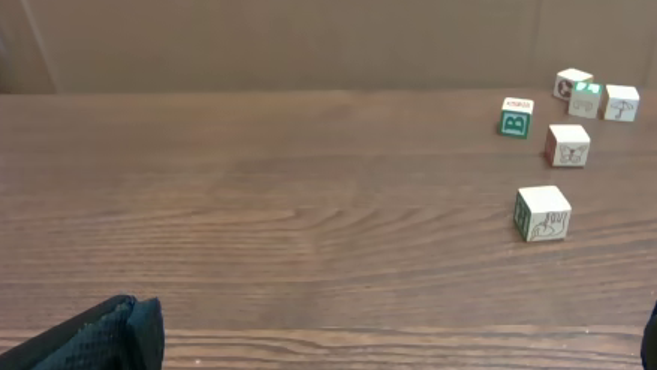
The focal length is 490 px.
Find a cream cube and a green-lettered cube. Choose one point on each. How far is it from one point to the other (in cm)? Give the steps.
Cream cube: at (541, 213), depth ≈ 34.7 cm
Green-lettered cube: at (587, 92), depth ≈ 53.0 cm
Offset in the image plane ≈ 15.5 cm
Depth offset = 53.0 − 34.7 = 18.3 cm
Straight-line distance = √(offset in the image plane² + depth offset²) = √(15.5² + 18.3²) = 24.0 cm
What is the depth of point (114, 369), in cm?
8.6
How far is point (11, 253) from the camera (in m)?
0.363
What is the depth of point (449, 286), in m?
0.324
